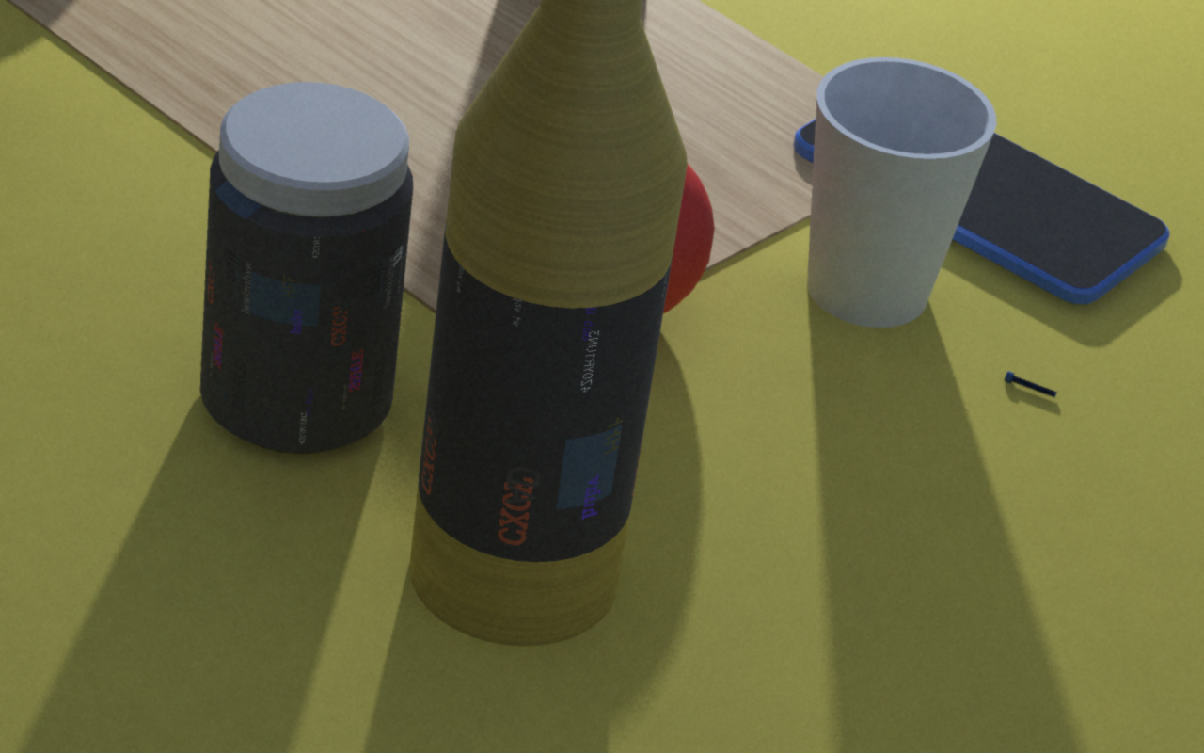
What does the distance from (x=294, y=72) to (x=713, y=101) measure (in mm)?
187

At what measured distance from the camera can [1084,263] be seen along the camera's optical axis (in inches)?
49.88

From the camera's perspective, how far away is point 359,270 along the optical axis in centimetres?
107.2

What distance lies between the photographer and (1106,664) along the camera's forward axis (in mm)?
1086

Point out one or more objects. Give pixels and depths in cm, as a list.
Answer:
- bolt (1028,384): 120.8 cm

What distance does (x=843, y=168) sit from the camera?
118.4 centimetres

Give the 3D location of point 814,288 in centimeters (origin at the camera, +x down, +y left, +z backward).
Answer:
(-3.6, -8.8, -123.7)

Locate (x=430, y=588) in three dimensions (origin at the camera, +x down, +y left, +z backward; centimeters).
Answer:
(7.5, 6.1, -106.0)

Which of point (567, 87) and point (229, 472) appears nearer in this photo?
point (567, 87)

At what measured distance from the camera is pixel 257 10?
1361 millimetres

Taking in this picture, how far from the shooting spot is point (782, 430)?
117.0 cm

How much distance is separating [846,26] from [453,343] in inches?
18.80

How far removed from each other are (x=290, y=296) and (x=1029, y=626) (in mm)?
295

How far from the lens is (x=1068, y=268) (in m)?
1.26

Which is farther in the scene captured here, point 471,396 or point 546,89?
point 471,396

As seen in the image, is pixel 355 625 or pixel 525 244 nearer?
pixel 525 244

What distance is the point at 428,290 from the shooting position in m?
1.21

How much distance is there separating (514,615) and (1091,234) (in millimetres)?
367
